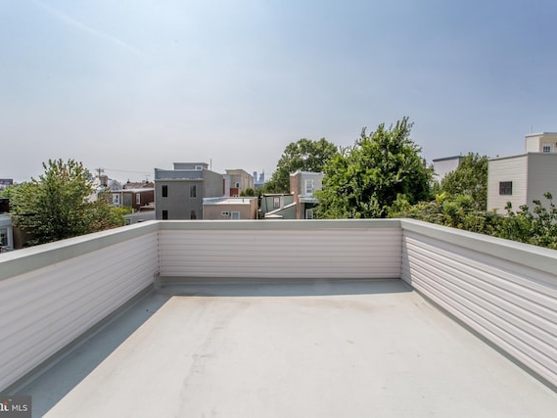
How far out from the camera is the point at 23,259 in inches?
70.6

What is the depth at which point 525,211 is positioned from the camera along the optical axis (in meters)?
3.96

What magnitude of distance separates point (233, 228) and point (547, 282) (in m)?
3.05

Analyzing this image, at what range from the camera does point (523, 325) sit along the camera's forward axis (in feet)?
6.45

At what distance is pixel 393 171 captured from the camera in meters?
7.17

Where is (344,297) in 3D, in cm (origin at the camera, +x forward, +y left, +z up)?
(339, -79, -106)

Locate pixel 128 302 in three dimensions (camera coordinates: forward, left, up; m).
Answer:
(3.09, 1.65, -1.04)

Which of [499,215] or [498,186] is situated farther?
[498,186]

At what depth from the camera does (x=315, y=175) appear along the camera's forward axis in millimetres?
22746

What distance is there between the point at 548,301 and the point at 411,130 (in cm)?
666

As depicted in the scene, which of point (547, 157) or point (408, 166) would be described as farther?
point (547, 157)

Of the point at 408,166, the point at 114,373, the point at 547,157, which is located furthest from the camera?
the point at 547,157

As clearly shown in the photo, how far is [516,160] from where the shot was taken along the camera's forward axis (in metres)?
13.1

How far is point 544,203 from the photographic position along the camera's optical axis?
1316 cm

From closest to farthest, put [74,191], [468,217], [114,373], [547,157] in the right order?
[114,373], [468,217], [74,191], [547,157]

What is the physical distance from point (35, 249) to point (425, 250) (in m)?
3.75

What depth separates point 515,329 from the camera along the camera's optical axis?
2039 millimetres

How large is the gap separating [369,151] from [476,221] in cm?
360

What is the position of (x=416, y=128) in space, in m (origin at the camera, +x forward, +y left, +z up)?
(7.70, -3.79, 2.20)

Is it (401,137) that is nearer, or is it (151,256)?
(151,256)

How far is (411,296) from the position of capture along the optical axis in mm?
3414

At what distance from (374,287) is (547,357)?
77.8 inches

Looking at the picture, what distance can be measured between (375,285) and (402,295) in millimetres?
394
